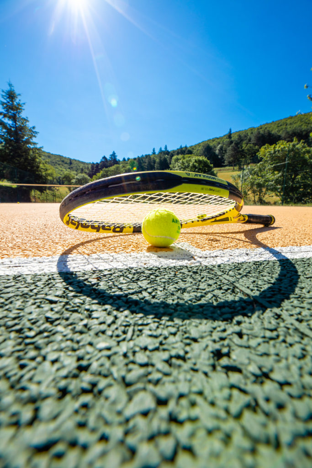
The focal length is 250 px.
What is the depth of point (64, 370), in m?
0.207
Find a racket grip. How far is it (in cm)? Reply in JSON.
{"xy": [260, 219], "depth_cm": 70.8}
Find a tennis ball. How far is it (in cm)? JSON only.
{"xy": [161, 228], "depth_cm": 45.9}
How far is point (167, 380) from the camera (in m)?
0.202
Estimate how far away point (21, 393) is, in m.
0.195
